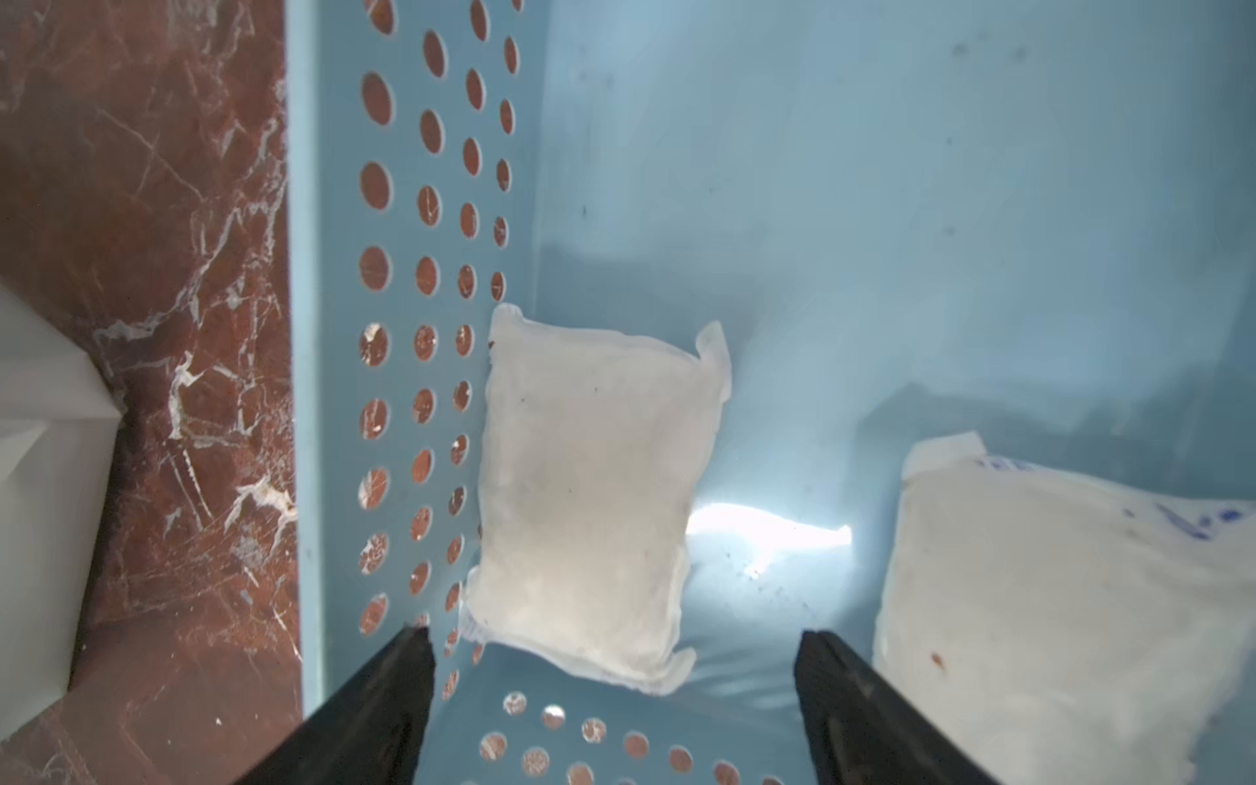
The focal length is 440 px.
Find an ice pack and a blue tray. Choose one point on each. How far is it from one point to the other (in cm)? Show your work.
Ice pack: pixel (591, 489), depth ~ 13.0 cm
Blue tray: pixel (883, 169), depth ~ 12.7 cm
Gap in the image plane ~ 12.1 cm
Depth gap = 13.0 - 12.7 = 0.3 cm
Straight-line distance = sqrt(gap in the image plane**2 + depth gap**2) = sqrt(12.1**2 + 0.3**2) = 12.1 cm
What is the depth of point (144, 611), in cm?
23.4
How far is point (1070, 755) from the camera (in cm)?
10.3
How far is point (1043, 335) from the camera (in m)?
0.124
